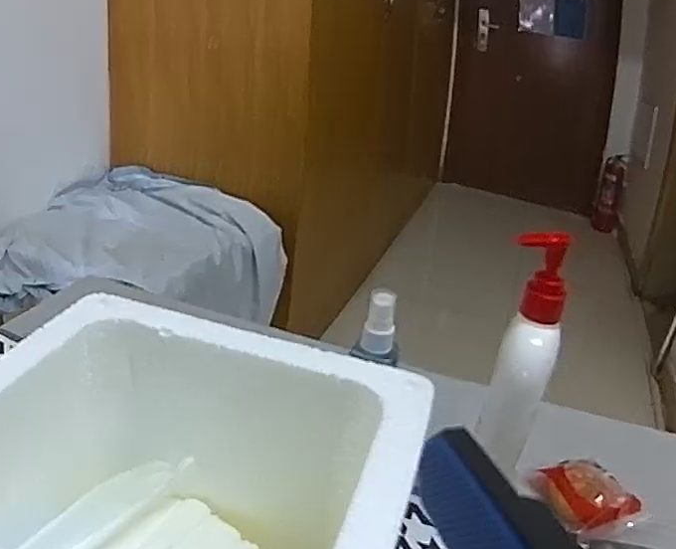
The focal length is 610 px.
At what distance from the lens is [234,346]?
27.2 cm

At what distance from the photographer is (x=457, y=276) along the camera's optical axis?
8.659 feet

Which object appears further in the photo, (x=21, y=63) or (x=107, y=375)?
(x=21, y=63)

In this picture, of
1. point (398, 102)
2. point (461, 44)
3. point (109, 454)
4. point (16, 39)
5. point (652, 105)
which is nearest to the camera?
point (109, 454)

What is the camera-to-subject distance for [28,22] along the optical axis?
1198mm

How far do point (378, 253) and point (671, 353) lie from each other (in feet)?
4.191

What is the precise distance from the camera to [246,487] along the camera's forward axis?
298 millimetres

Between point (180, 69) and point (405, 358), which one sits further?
point (405, 358)

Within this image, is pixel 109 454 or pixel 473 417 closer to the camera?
pixel 109 454

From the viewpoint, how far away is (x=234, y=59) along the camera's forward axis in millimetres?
1409

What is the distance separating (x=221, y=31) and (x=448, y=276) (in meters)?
1.568

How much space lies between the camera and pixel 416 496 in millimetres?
418

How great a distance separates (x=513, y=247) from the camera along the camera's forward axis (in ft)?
10.064

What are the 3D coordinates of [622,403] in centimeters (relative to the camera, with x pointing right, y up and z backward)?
(99.2, -42.4, -188.4)

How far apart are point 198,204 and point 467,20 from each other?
8.889ft

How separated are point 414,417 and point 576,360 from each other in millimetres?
2061

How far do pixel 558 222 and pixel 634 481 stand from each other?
330.0 centimetres

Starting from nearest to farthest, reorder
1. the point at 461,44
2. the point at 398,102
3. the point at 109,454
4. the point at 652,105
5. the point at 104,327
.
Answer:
1. the point at 104,327
2. the point at 109,454
3. the point at 398,102
4. the point at 652,105
5. the point at 461,44

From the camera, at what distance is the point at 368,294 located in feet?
7.759

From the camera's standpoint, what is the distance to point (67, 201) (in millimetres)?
1448

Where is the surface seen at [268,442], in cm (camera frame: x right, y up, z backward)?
(-3.1, -8.0, -28.3)

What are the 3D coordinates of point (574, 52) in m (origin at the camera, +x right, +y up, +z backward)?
(1.507, 1.286, -3.350)

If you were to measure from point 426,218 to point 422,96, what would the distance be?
0.691m
